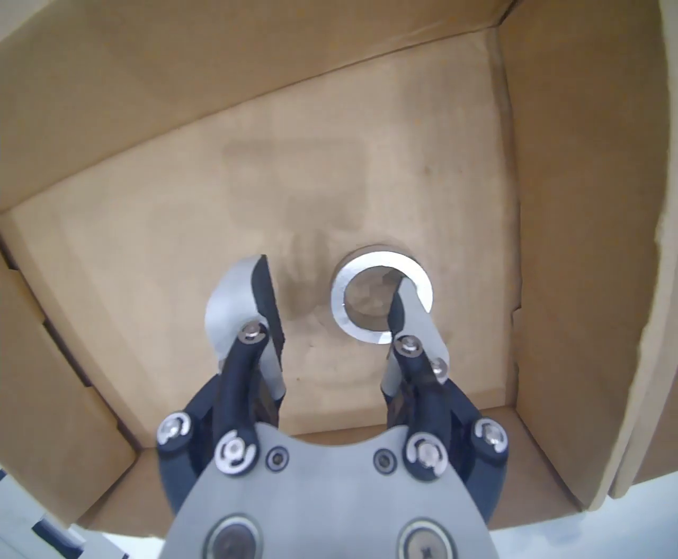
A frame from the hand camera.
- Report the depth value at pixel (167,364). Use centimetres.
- 16.8 cm
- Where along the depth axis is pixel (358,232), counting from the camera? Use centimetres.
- 12.7 cm
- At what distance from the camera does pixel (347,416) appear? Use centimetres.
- 17.2 cm
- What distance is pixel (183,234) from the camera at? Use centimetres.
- 13.4 cm
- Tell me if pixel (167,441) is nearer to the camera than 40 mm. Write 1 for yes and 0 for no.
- 0
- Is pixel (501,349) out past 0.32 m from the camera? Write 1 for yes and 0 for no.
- 0
